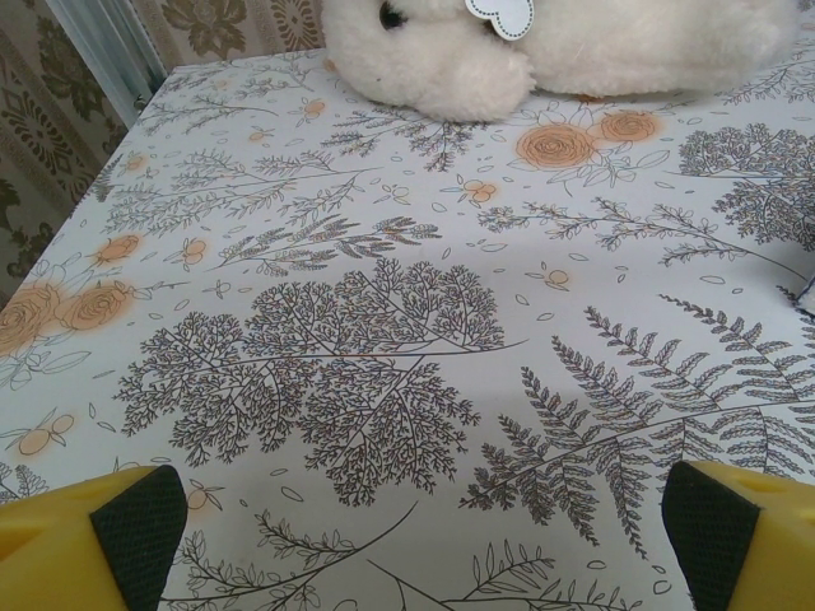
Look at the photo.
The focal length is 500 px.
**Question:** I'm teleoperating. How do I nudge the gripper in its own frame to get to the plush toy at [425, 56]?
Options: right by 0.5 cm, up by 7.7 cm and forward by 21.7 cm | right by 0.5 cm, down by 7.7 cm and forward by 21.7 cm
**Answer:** right by 0.5 cm, up by 7.7 cm and forward by 21.7 cm

